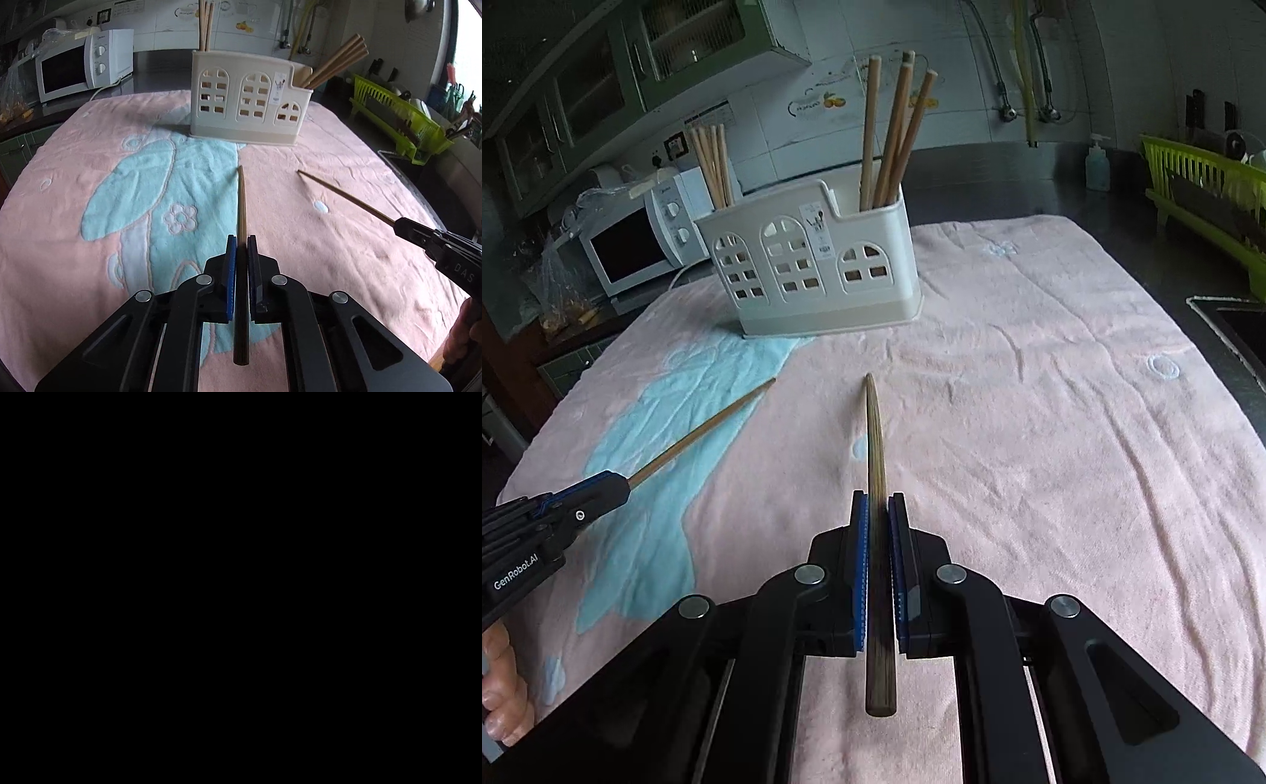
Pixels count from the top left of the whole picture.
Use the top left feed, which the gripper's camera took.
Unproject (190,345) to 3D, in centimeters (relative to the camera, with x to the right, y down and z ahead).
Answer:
(-1.4, 4.2, 4.2)

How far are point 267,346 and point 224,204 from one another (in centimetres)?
15.3

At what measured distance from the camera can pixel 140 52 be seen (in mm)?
738

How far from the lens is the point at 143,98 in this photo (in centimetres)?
43.9

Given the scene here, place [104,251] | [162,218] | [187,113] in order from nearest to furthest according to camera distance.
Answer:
[104,251] < [162,218] < [187,113]

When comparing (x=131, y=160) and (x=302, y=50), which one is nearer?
(x=131, y=160)

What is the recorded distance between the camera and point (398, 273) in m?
0.176

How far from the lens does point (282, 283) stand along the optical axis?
0.236 ft

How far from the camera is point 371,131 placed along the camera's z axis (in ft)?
1.993

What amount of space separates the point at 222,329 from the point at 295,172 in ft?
0.754

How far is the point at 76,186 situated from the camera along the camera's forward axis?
19.8cm

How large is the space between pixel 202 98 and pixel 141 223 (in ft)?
0.660

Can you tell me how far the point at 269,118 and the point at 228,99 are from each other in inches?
2.91

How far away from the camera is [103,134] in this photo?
0.293 metres

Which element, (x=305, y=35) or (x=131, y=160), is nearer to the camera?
(x=131, y=160)

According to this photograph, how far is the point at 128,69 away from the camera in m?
0.694

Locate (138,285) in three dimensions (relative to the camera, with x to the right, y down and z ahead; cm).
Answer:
(-8.9, 7.8, 14.2)
